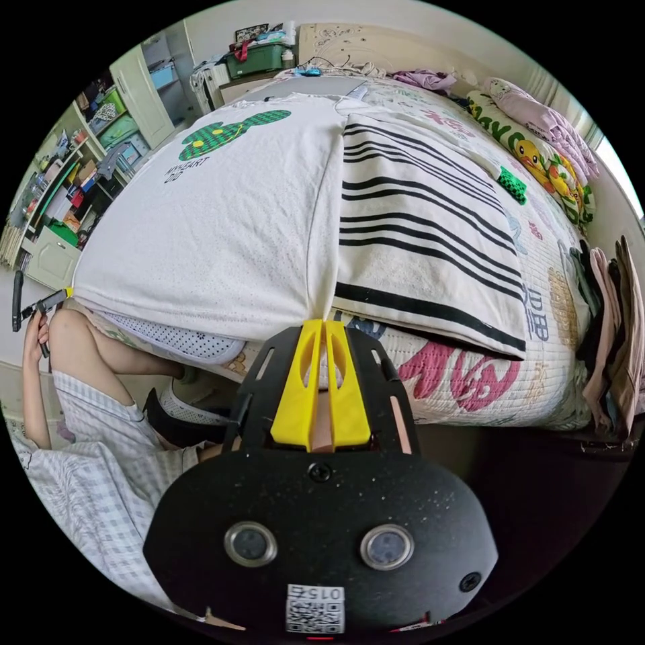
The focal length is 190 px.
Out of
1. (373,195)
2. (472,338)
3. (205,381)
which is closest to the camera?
(472,338)

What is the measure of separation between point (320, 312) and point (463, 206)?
0.267 meters

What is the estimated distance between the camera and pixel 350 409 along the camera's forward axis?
67mm

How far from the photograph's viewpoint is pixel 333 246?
198 millimetres

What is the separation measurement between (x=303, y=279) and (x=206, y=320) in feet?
0.394

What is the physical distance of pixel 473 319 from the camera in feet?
0.562

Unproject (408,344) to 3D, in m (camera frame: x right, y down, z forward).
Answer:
(0.099, 0.020, 0.198)

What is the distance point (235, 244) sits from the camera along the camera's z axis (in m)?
0.204

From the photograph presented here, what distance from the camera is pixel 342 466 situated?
0.045 m

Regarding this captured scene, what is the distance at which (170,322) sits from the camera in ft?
0.641

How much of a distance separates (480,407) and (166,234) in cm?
54.6

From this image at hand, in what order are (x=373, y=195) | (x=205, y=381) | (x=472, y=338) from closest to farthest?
(x=472, y=338)
(x=373, y=195)
(x=205, y=381)

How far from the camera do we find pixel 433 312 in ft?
0.571

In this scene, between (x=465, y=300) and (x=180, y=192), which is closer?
(x=465, y=300)

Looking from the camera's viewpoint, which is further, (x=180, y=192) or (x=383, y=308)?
(x=180, y=192)

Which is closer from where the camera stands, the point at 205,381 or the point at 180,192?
the point at 180,192

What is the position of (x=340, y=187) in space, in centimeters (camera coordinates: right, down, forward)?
(2.6, -18.7, 21.5)

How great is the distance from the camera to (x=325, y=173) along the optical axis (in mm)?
224

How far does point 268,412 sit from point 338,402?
2.7 centimetres

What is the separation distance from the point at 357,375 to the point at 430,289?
151 millimetres

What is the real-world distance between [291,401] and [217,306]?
0.554 ft

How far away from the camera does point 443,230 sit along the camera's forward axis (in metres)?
0.187

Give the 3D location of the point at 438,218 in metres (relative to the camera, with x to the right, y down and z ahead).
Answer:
(0.149, -0.136, 0.190)
